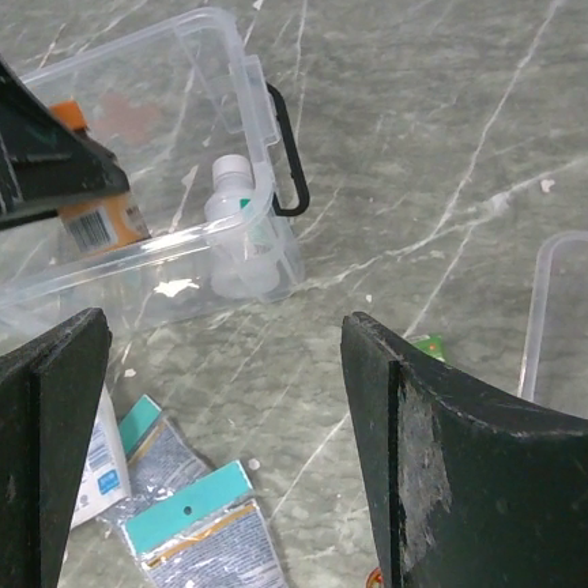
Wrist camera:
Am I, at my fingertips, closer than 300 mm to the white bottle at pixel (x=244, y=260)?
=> Yes
